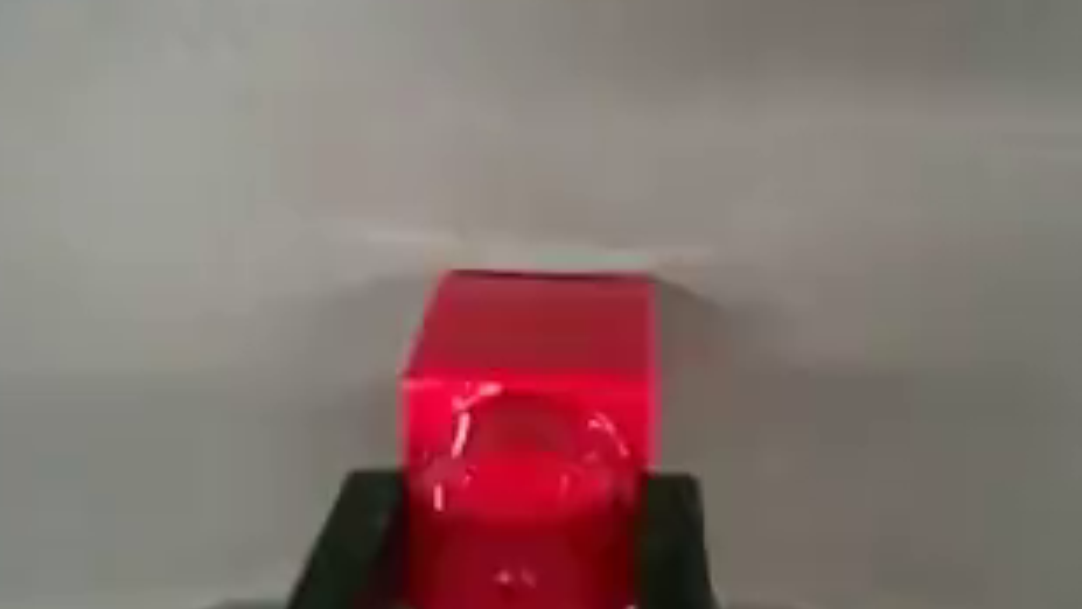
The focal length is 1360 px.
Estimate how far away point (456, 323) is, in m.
0.17
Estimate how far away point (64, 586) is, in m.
0.20
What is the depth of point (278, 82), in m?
0.19
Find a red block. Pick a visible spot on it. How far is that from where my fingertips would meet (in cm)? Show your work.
Where the fingertips would meet: pixel (526, 547), depth ≈ 15.6 cm
Red block: pixel (526, 362), depth ≈ 16.0 cm
Ahead = object depth - fingertip depth = 16.0 - 15.6 = 0.4 cm
Right of the fingertips ≈ 0.0 cm
Down from the fingertips ≈ -2.1 cm
Total distance = √(ahead² + right² + down²) = √(0.4² + 0.0² + (-2.1)²) = 2.1 cm
